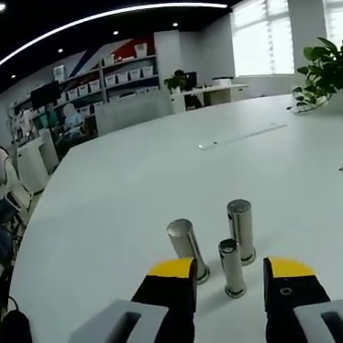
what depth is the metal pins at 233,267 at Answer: about 11.6 cm
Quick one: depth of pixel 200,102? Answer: about 413.9 cm
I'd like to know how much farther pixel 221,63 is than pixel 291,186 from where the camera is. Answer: about 394.0 cm
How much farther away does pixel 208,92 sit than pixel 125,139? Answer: about 295.1 cm
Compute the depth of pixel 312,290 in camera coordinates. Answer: about 5.5 cm
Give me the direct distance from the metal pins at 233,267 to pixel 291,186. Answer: about 18.9 cm
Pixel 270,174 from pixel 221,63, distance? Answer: about 482.1 cm
